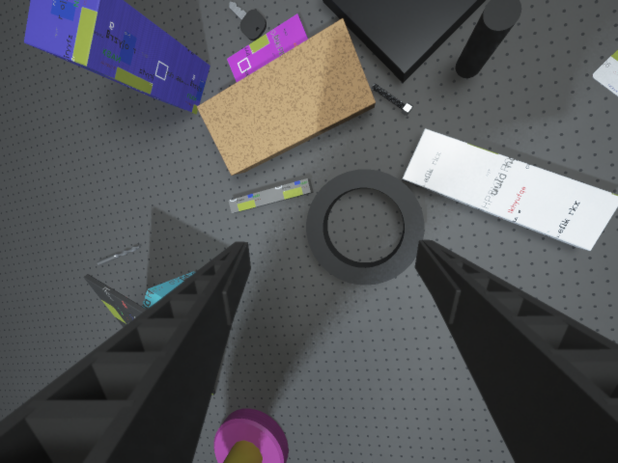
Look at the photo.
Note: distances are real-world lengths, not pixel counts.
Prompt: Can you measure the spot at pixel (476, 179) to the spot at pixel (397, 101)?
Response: 10.0 centimeters

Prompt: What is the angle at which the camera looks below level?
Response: 74°

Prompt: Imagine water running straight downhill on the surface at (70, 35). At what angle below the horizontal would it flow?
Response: 0°

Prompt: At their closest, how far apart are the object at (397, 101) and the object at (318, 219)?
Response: 5.6 centimeters

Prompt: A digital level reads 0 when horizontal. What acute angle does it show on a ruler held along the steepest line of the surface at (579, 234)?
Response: 0°

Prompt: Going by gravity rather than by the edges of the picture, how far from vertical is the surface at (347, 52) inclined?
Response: 79°

